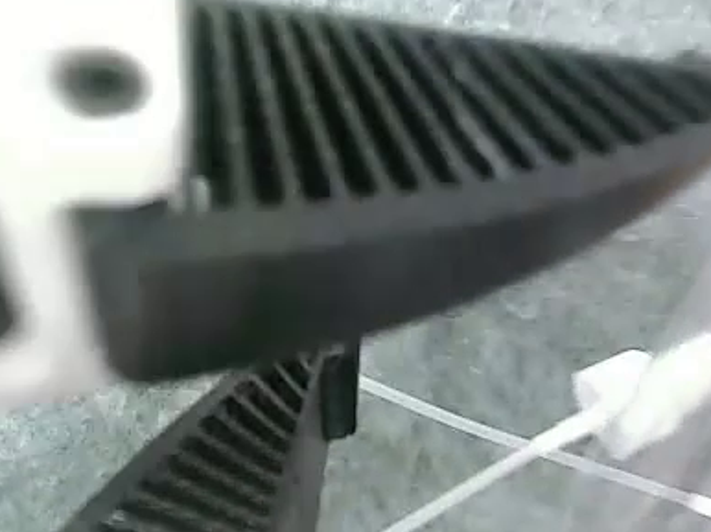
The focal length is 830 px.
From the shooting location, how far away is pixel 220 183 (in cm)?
6.9

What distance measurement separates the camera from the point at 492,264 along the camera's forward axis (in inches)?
2.98

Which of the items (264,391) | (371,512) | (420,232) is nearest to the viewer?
(420,232)

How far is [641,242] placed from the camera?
236 mm

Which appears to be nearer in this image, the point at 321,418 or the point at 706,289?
the point at 321,418

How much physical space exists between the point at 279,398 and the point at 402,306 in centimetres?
4.6

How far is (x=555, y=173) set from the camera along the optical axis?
76mm

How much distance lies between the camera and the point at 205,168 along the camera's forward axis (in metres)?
0.07

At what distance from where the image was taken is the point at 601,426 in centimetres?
21.3

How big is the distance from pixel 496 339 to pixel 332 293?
0.16 m

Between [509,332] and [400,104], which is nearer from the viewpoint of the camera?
[400,104]

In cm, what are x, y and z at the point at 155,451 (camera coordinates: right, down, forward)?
(-2.3, 2.1, 10.2)

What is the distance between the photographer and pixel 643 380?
0.22 metres

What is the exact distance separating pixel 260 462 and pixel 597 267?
0.510ft

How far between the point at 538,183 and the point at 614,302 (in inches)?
6.54

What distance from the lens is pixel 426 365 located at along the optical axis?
22.1 cm

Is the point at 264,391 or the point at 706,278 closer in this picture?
the point at 264,391

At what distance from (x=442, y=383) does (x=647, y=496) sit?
0.06 meters

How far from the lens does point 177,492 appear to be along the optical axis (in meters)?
0.10

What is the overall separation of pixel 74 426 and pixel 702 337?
0.17 meters

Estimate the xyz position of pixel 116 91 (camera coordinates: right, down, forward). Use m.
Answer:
(-0.019, -0.014, 0.067)

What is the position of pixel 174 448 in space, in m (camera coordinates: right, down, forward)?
(-0.021, 0.021, 0.103)

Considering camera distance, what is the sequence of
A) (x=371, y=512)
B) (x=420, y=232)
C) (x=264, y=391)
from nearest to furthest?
1. (x=420, y=232)
2. (x=264, y=391)
3. (x=371, y=512)
